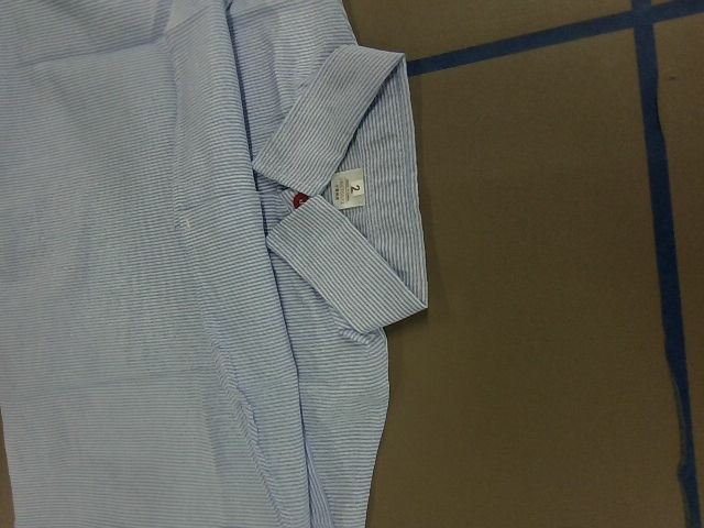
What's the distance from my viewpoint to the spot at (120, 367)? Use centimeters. 39.9 centimeters
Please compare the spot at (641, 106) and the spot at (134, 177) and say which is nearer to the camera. the spot at (641, 106)
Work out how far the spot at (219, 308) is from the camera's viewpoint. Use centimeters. 36.0 centimeters
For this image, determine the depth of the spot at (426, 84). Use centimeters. 32.8 centimeters
